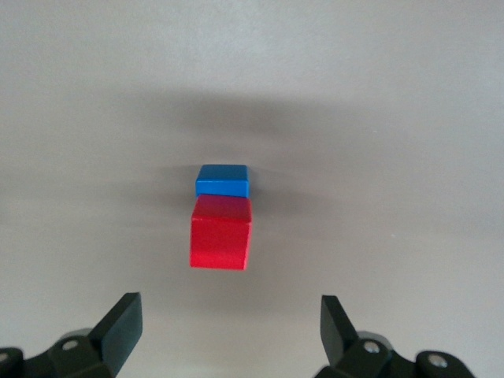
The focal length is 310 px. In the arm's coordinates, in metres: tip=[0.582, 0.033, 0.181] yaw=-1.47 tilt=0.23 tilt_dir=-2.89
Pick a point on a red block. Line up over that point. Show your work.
Red block: pixel (221, 220)
Going straight down, the gripper lands at: (235, 226)
Error right in the image: about -0.012 m
Error up in the image: about 0.004 m
Image right, in the arm's axes = (cos(yaw), sin(yaw)) = (cos(-1.47), sin(-1.47)) = (0.101, -0.995)
Image up, in the arm's axes = (-sin(yaw), cos(yaw)) = (0.995, 0.101)
Move = error right * image right + error up * image up = -0.012 * (0.101, -0.995) + 0.004 * (0.995, 0.101) = (0.003, 0.012) m
New position = tip + move = (0.582, 0.033) + (0.003, 0.012) = (0.585, 0.045) m
Length of the move = sqrt(0.003^2 + 0.012^2) = 0.012 m
Lined up to begin with (within 0.02 m)? 0.012 < 0.02, so yes
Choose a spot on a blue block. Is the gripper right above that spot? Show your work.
Blue block: pixel (217, 179)
Going straight down, the gripper lands at: (235, 226)
Error right in the image: about -0.017 m
Error up in the image: about 0.023 m
Image right, in the arm's axes = (cos(yaw), sin(yaw)) = (cos(-1.47), sin(-1.47)) = (0.101, -0.995)
Image up, in the arm's axes = (-sin(yaw), cos(yaw)) = (0.995, 0.101)
Move = error right * image right + error up * image up = -0.017 * (0.101, -0.995) + 0.023 * (0.995, 0.101) = (0.021, 0.019) m
New position = tip + move = (0.582, 0.033) + (0.021, 0.019) = (0.603, 0.052) m
Length of the move = sqrt(0.021^2 + 0.019^2) = 0.028 m
Lined up (within 0.02 m)? 0.028 >= 0.02, so no
